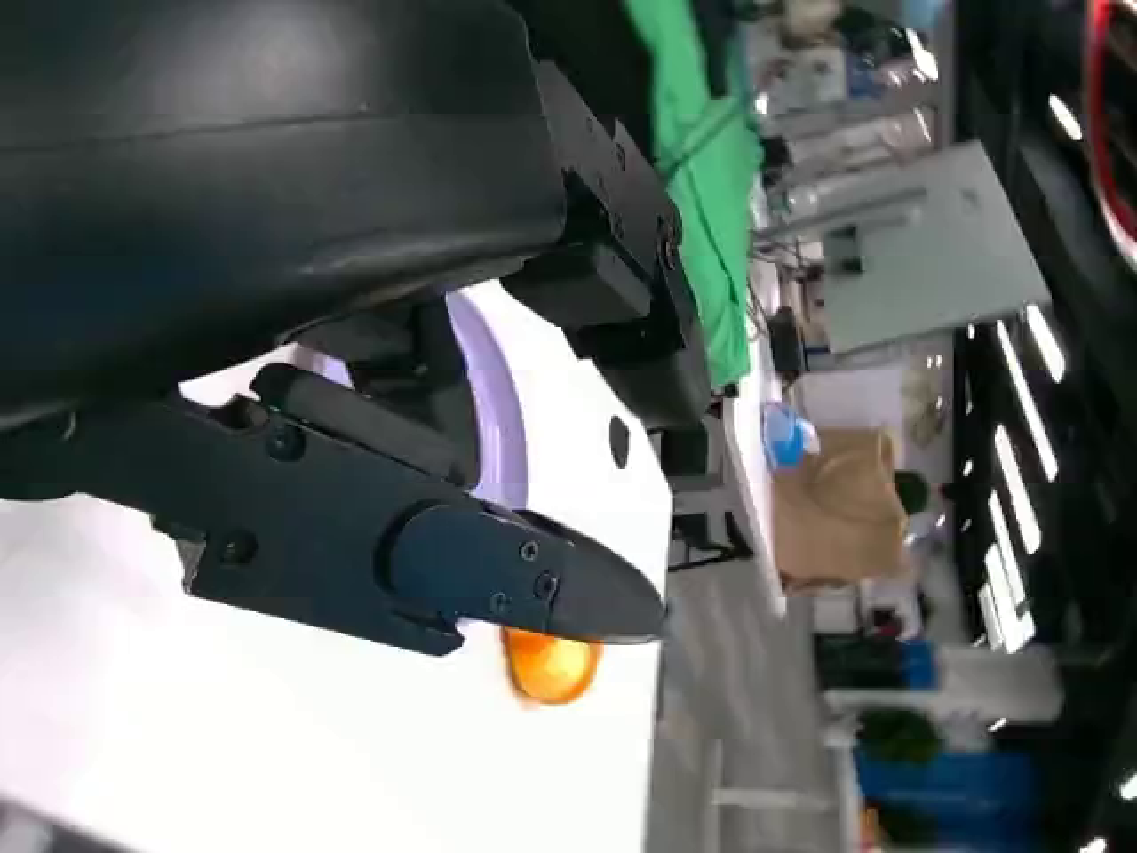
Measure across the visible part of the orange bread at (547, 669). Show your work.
Physical size ≈ 6.4 cm
Endpoints: (505, 662), (596, 678)
Apparent size = √((596 − 505)² + (678 − 662)²) = 92 px
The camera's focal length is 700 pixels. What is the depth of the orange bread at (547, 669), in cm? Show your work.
Depth = focal length × physical size / apparent size = 700 × 6.4 / 92 = 48.7 cm
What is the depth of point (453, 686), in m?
0.402
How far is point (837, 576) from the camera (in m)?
1.268
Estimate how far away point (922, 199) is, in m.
1.311
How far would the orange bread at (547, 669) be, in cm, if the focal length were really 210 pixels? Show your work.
Depth = focal length × physical size / apparent size = 210 × 6.4 / 92 = 14.6 cm
